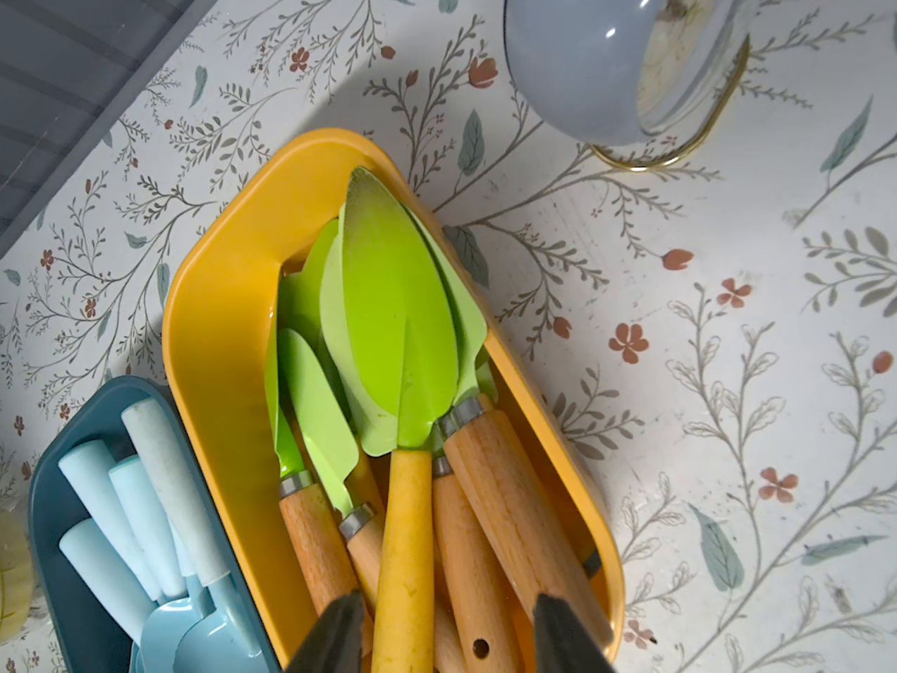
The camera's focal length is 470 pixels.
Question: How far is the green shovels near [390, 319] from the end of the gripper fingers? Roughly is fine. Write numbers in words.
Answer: One hundred forty millimetres

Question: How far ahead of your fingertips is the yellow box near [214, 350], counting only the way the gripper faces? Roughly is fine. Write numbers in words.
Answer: One hundred seventy-eight millimetres

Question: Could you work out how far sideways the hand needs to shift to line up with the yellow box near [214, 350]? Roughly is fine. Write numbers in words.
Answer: Left: one hundred thirty-seven millimetres

